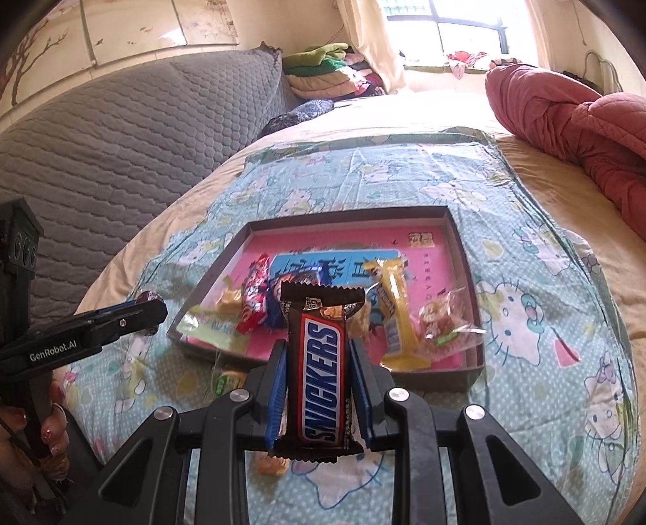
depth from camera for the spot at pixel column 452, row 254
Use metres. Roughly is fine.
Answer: 0.27
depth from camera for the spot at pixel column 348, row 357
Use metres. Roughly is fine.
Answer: 0.10
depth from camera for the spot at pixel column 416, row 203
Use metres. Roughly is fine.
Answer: 0.38
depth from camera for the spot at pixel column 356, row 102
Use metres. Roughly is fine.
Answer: 1.34
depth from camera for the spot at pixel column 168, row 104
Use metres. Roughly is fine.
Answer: 0.68
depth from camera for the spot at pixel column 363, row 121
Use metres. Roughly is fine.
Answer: 0.88
